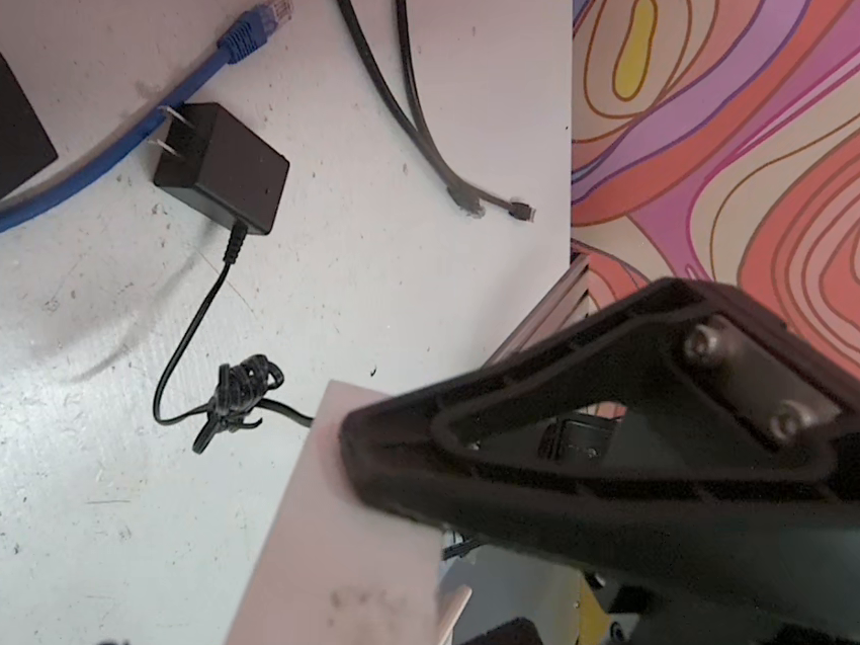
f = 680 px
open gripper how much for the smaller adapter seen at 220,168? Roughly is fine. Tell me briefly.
0.05 meters
